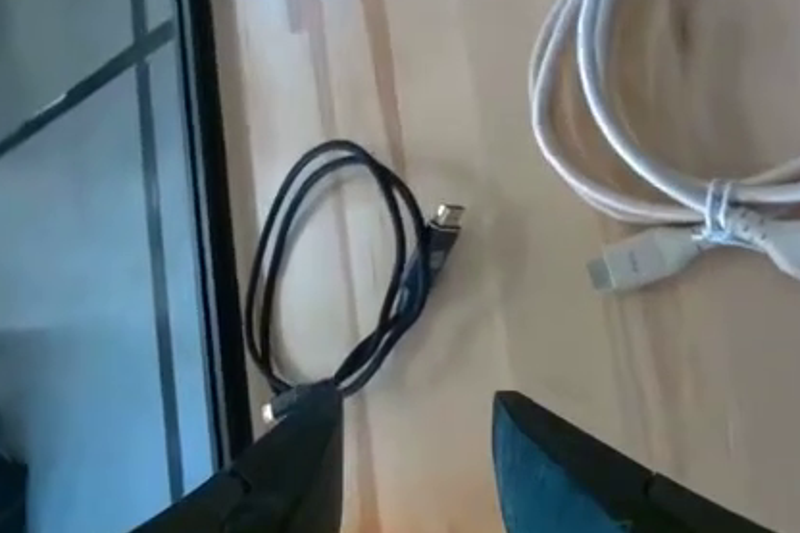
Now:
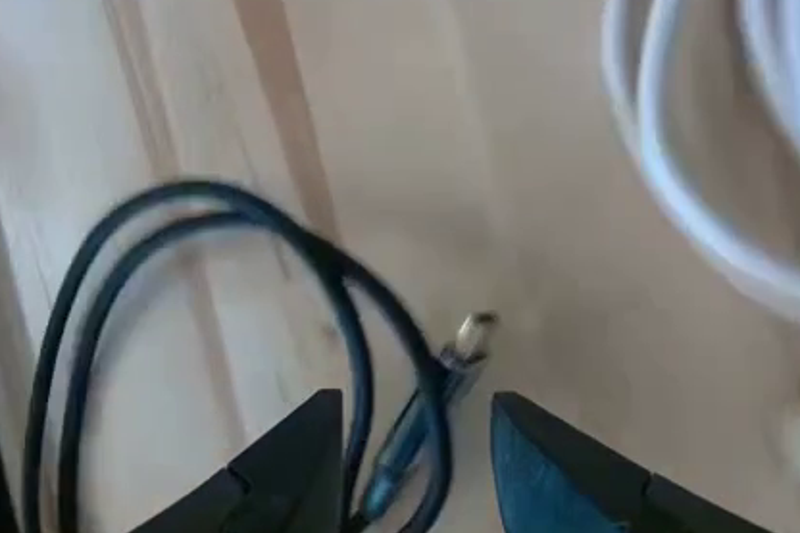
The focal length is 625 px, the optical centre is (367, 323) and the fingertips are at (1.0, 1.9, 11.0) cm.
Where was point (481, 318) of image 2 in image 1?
[453, 207]
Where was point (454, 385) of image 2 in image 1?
[435, 239]
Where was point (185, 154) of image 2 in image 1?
[340, 129]
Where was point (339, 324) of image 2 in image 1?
[395, 213]
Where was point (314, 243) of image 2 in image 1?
[382, 170]
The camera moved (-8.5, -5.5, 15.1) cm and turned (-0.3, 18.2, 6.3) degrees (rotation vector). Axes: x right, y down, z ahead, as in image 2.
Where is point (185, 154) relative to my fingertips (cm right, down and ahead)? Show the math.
Same point in image 1: (340, 129)
Lens distortion: small
With the camera's turn undone = (340, 129) rotated by (0.3, -18.2, -6.3) degrees = (107, 127)
Disparity in x = 107 - 185 = -78 px
Pixels from centre = 107 - 367 = -260 px
Depth = (focal length · move right - pixels from centre · move ahead) / disparity = (625 · (-8.5) - (-260) · 15.1) / (-78) = (-5312.5 - (-3926)) / (-78) = -1386.5 / (-78) = 17.8 cm
Right of the camera = (x - centre x) · depth / focal length = (185 - 367) · 17.8 / 625 = -5.2 cm
Down from the camera = (y - centre y) · depth / focal length = (154 - 323) · 17.8 / 625 = -4.8 cm
Offset = (right, down, depth) - fingertips = (-5.2, -4.8, 17.8) - (1.0, 1.9, 11.0) = (-6.2, -6.7, 6.8) cm
If I closed now, would that point be between the fingertips? no
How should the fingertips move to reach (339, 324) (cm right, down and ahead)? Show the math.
Same point in image 1: (395, 213)
Lens distortion: small
With the camera's turn undone = (395, 213) rotated by (0.3, -18.2, -6.3) degrees = (179, 214)
Disparity in x = 179 - 339 = -160 px
Pixels from centre = 179 - 367 = -188 px
Depth = (focal length · move right - pixels from centre · move ahead) / disparity = (625 · (-8.5) - (-188) · 15.1) / (-160) = (-5312.5 - (-2838.8)) / (-160) = -2473.7 / (-160) = 15.5 cm
Right of the camera = (x - centre x) · depth / focal length = (339 - 367) · 15.5 / 625 = -0.7 cm
Down from the camera = (y - centre y) · depth / focal length = (324 - 323) · 15.5 / 625 = 0.0 cm
Offset = (right, down, depth) - fingertips = (-0.7, 0.0, 15.5) - (1.0, 1.9, 11.0) = (-1.7, -1.9, 4.5) cm
If I closed now, would that point be between the fingertips? no
